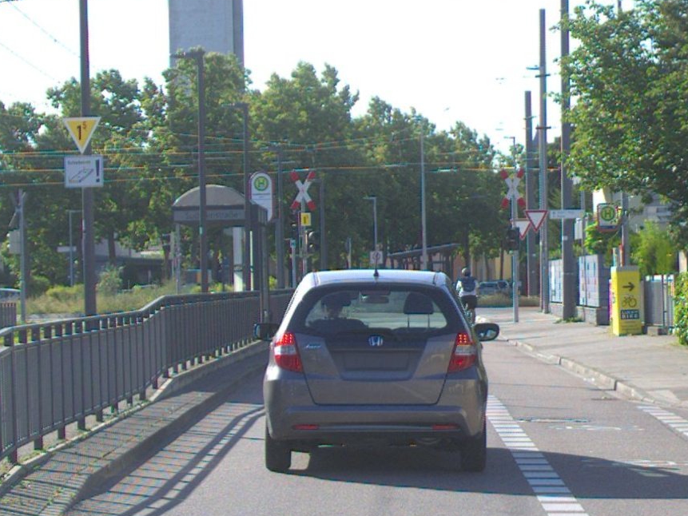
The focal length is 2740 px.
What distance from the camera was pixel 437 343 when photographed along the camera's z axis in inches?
767

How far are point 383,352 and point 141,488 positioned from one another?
77.6 inches

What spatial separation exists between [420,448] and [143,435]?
12.6ft

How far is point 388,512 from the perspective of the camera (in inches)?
680

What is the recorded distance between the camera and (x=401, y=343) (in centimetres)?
1955

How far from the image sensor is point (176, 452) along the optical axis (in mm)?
22659

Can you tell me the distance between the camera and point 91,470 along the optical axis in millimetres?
19385

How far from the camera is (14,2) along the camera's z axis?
133 ft

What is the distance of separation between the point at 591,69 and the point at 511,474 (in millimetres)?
30103

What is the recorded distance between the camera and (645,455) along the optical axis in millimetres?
22387

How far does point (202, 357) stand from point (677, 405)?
6563mm

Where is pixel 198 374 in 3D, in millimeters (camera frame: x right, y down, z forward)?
(-1736, 1385, 32802)

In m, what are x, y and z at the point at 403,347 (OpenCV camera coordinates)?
(0.42, 0.64, 19.48)

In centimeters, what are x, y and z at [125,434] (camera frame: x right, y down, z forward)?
(-186, 149, 2327)

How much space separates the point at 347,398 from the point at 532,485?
145 centimetres

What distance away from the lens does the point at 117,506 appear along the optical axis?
17611mm

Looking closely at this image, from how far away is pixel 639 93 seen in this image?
161 ft
